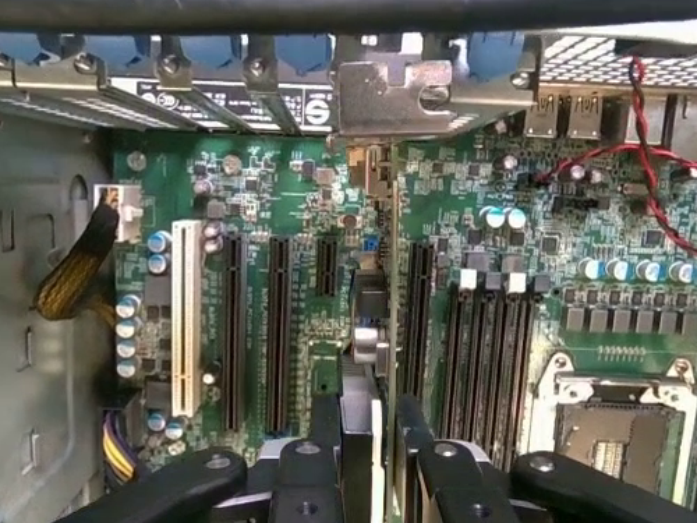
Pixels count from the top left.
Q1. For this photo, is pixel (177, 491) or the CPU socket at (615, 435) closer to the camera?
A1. That's pixel (177, 491).

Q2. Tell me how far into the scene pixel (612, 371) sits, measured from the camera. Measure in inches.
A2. Somewhere near 10.1 in.

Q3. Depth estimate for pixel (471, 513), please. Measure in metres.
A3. 0.087 m, roughly.

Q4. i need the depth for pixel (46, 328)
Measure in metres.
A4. Around 0.200 m.

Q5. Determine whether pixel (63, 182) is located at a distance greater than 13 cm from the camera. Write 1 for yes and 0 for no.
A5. 1

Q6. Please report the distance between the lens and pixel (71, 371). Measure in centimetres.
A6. 21.9 cm.

